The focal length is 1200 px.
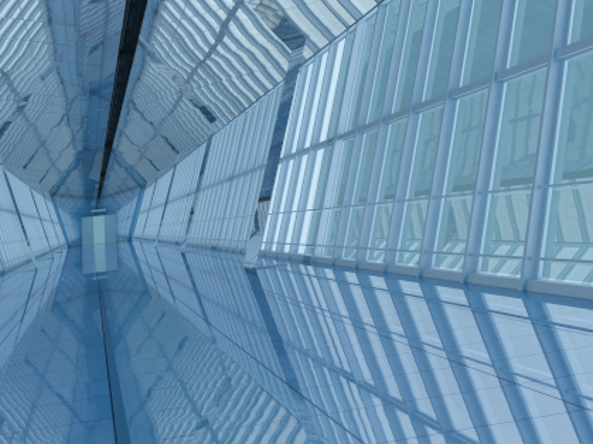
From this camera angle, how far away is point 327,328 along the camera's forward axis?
1096 cm

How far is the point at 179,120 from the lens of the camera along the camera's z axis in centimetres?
3855

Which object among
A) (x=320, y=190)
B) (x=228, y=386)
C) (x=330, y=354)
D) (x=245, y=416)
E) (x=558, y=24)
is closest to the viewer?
(x=245, y=416)

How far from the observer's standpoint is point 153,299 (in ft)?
60.0

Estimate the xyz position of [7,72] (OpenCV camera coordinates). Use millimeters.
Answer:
(-5352, -2720, 23043)

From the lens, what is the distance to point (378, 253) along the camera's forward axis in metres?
33.1

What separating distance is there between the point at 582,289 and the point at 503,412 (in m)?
5.14

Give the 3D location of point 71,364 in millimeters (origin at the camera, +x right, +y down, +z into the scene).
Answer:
(-1765, 1028, 10625)

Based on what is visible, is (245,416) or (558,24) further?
(558,24)

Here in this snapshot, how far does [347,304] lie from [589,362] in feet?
20.2

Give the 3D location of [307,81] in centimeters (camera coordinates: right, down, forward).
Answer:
(20, -272, 2469)

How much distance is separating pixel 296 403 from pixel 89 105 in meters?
21.6

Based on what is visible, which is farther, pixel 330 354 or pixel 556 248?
pixel 556 248

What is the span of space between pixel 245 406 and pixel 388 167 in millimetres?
26736

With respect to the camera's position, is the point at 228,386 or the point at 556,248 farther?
the point at 556,248

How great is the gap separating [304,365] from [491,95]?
6.57m

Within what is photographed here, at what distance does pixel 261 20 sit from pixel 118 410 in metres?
12.8

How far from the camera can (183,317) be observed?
14.2 m

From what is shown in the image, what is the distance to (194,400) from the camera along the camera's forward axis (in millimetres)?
7663

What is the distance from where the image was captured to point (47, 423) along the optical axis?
751cm

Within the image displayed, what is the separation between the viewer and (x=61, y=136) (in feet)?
125

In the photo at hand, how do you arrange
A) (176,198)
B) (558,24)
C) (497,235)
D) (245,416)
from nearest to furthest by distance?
(245,416) → (558,24) → (497,235) → (176,198)

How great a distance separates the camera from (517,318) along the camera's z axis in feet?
32.5
